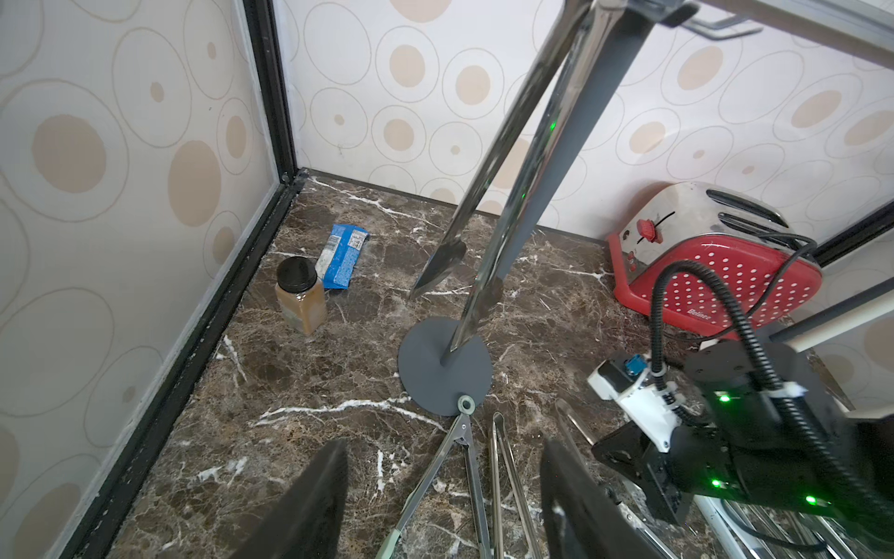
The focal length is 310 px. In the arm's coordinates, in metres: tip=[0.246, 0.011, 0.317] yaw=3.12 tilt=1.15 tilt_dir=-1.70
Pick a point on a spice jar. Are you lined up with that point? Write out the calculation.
Spice jar: pixel (299, 286)
Going straight down, the gripper lands at: (379, 518)
Gap right in the image ≈ -0.120 m
Gap up in the image ≈ 0.195 m
Image right, in the arm's axes = (cos(yaw), sin(yaw)) = (cos(3.12), sin(3.12)) = (-1.000, 0.022)
Image up, in the arm's axes = (-sin(yaw), cos(yaw)) = (-0.022, -1.000)
Move = gap right * image right + gap up * image up = -0.120 * (-1.000, 0.022) + 0.195 * (-0.022, -1.000) = (0.116, -0.198) m
New position = tip + move = (0.246, 0.011) + (0.116, -0.198) = (0.362, -0.187) m
Length of the move = sqrt(0.116^2 + (-0.198)^2) = 0.229 m
Lined up (within 0.02 m)? 0.229 >= 0.02, so no
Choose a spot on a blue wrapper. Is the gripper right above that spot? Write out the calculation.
Blue wrapper: pixel (336, 261)
Going straight down, the gripper lands at: (379, 518)
Gap right in the image ≈ -0.106 m
Gap up in the image ≈ 0.310 m
Image right, in the arm's axes = (cos(yaw), sin(yaw)) = (cos(3.12), sin(3.12)) = (-1.000, 0.022)
Image up, in the arm's axes = (-sin(yaw), cos(yaw)) = (-0.022, -1.000)
Move = gap right * image right + gap up * image up = -0.106 * (-1.000, 0.022) + 0.310 * (-0.022, -1.000) = (0.099, -0.312) m
New position = tip + move = (0.246, 0.011) + (0.099, -0.312) = (0.345, -0.301) m
Length of the move = sqrt(0.099^2 + (-0.312)^2) = 0.327 m
Lined up (within 0.02 m)? 0.327 >= 0.02, so no
